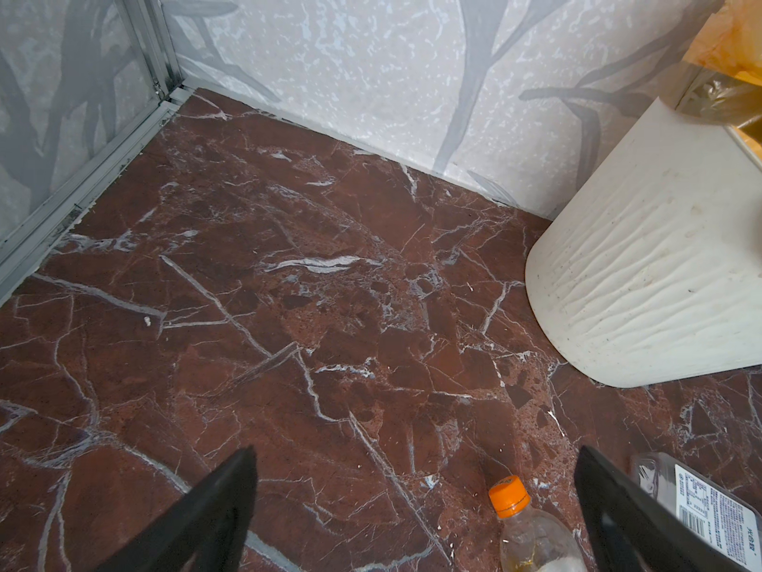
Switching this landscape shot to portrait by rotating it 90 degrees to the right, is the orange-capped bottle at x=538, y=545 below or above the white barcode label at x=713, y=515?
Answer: Above.
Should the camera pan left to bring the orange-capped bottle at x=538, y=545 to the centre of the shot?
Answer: No.
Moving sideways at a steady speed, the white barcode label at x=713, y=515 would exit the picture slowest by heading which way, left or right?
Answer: Left.
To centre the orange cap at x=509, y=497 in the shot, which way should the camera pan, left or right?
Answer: Right.
